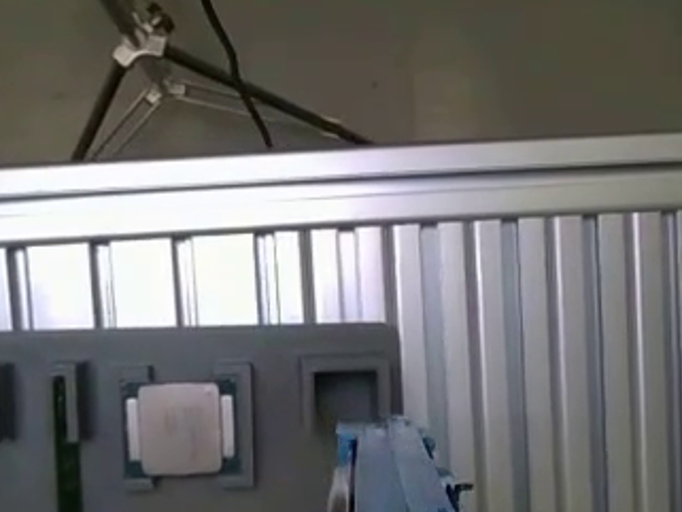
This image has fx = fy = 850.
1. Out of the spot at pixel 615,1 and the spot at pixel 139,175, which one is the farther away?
the spot at pixel 615,1
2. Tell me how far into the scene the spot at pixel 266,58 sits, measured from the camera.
about 1241 millimeters
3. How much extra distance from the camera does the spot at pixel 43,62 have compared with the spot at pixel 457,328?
about 814 millimeters
